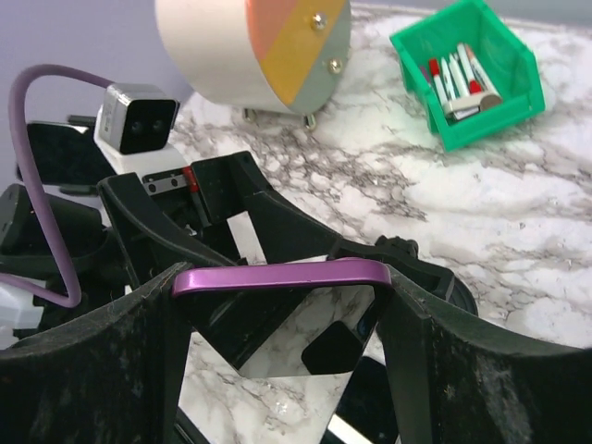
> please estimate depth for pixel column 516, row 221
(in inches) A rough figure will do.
16 inches
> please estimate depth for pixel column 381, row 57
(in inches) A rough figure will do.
23 inches
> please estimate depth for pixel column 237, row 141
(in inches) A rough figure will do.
25 inches
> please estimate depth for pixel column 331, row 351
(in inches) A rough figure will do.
6 inches
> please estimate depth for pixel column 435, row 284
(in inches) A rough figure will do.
8 inches
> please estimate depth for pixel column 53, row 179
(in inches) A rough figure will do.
15 inches
